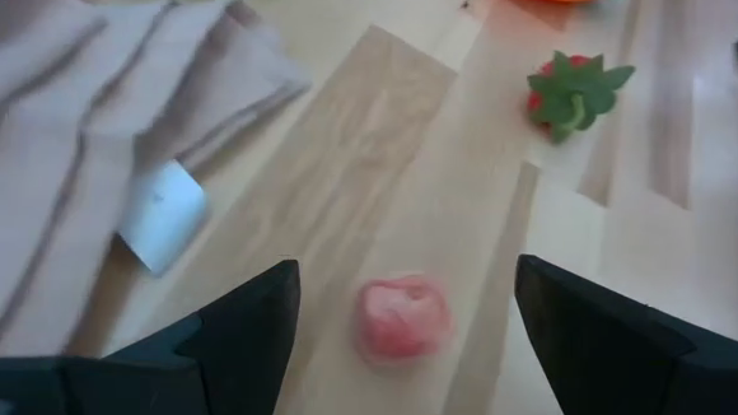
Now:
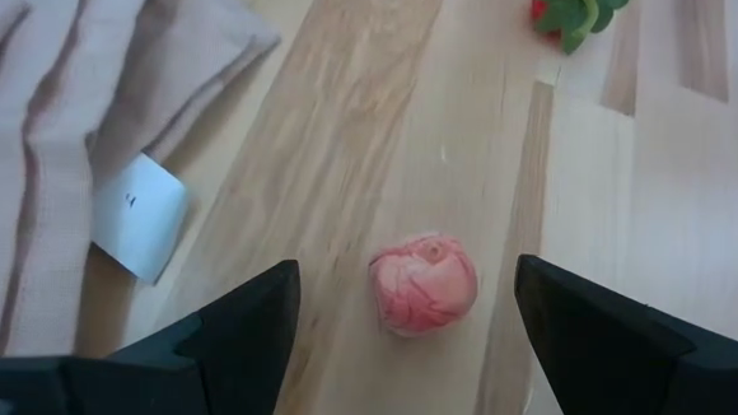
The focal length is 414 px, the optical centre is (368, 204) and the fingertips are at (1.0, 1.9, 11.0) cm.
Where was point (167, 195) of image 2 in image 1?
[188, 199]
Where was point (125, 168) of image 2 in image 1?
[157, 169]
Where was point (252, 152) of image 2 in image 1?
[268, 177]
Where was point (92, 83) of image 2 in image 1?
[150, 92]
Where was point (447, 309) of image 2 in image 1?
[422, 341]
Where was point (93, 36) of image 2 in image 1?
[158, 54]
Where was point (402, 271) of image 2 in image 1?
[387, 302]
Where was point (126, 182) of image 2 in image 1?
[155, 182]
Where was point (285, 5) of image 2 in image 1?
[319, 59]
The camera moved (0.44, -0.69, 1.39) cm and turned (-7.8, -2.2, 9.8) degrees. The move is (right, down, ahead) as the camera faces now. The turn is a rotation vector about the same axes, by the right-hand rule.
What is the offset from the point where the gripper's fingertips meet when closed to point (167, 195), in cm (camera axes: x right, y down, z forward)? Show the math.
Match in image 1: (188, 199)
Lens distortion: small
Corrected for the turn = (188, 199) rotated by (7.8, 2.2, -9.8) degrees = (203, 172)
Disparity in x = 203 - 167 = 36 px
Pixels from centre = 203 - 368 = -165 px
Depth = (focal length · move right - pixels from centre · move ahead) / disparity = (414 · 0.44 - (-165) · 1.39) / 36 = (182.16 - (-229.35)) / 36 = 411.51 / 36 = 11.4 cm
Right of the camera = (x - centre x) · depth / focal length = (167 - 368) · 11.4 / 414 = -5.5 cm
Down from the camera = (y - centre y) · depth / focal length = (195 - 204) · 11.4 / 414 = -0.2 cm
Offset = (right, down, depth) - fingertips = (-5.5, -0.2, 11.4) - (1.0, 1.9, 11.0) = (-6.5, -2.1, 0.4) cm
Is that point where the fingertips would close? no
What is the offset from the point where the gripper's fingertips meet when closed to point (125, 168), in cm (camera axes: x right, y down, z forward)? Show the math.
Match in image 1: (157, 169)
Lens distortion: small
Corrected for the turn = (157, 169) rotated by (7.8, 2.2, -9.8) degrees = (166, 148)
Disparity in x = 166 - 125 = 41 px
Pixels from centre = 166 - 368 = -202 px
Depth = (focal length · move right - pixels from centre · move ahead) / disparity = (414 · 0.44 - (-202) · 1.39) / 41 = (182.16 - (-280.78)) / 41 = 462.94 / 41 = 11.3 cm
Right of the camera = (x - centre x) · depth / focal length = (125 - 368) · 11.3 / 414 = -6.6 cm
Down from the camera = (y - centre y) · depth / focal length = (168 - 204) · 11.3 / 414 = -1.0 cm
Offset = (right, down, depth) - fingertips = (-6.6, -1.0, 11.3) - (1.0, 1.9, 11.0) = (-7.6, -2.9, 0.3) cm
Is that point where the fingertips would close? no
